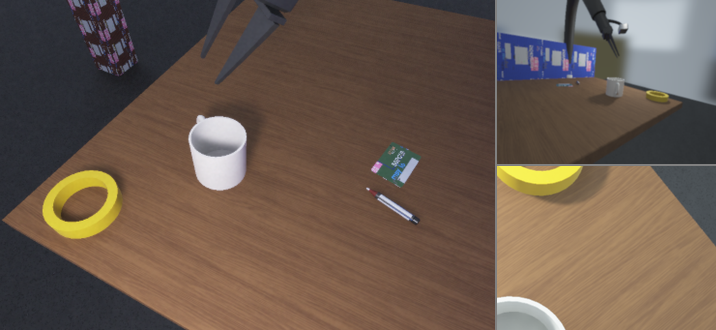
Input: How far is the spot at pixel (569, 189) from where the picture was taken (mm)? Digits only.
Output: 330
Input: If I'm looking through this camera, how far away is the spot at pixel (687, 272) (mm)? Digits only.
Output: 339
Input: I want to know how far the spot at pixel (518, 251) is from the camera. Report lengths in mm. Digits only.
Output: 295
